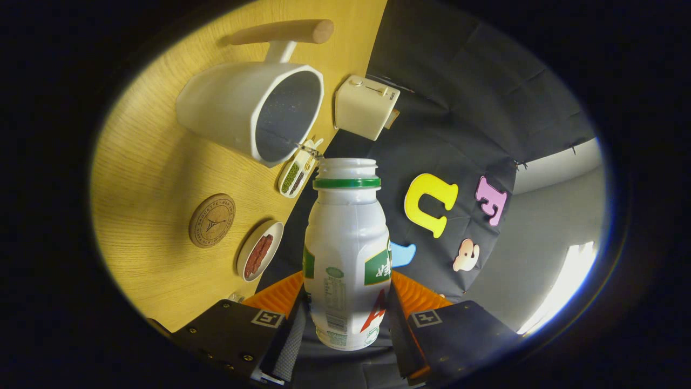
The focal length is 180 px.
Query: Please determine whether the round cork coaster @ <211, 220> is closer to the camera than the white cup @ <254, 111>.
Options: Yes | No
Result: No
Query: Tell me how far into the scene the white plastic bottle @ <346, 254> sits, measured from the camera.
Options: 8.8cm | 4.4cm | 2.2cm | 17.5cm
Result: 8.8cm
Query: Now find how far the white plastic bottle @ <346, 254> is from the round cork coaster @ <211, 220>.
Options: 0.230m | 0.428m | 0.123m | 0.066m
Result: 0.230m
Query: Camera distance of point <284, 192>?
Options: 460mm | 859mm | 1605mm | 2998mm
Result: 460mm
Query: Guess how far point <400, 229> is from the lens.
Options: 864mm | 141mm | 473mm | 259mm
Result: 864mm
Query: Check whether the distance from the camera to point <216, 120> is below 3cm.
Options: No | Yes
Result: No
